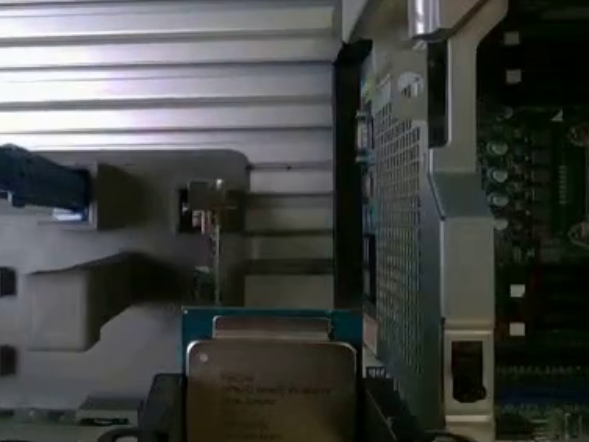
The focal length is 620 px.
Please report the distance between the lens and the spot at (411, 161). roughly 24.2 centimetres
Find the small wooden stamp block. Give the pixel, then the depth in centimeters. not in the image
Judging from the image, how far is the cpu at pixel (267, 416) from the spot at (414, 28)? roughly 14.2 centimetres
